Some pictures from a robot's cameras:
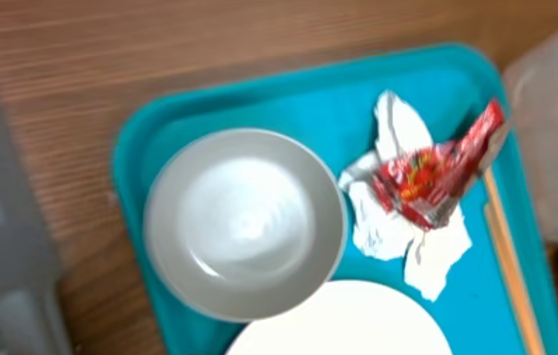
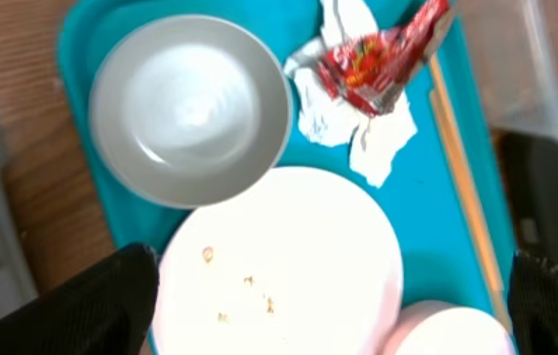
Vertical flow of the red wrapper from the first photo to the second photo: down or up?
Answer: Up.
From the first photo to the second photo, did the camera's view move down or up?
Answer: Down.
